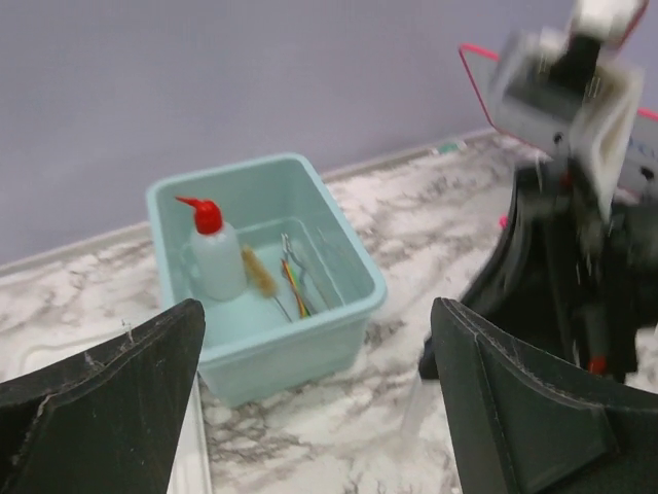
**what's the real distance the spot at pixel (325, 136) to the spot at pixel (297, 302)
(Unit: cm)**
~32.8 centimetres.

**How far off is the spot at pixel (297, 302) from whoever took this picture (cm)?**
~60.7 centimetres.

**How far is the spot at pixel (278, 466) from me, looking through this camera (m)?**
~0.461 metres.

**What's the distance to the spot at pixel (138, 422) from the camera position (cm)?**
~9.9 centimetres.

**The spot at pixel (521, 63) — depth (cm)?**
~16.3 centimetres.

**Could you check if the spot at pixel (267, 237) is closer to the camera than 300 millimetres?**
No.

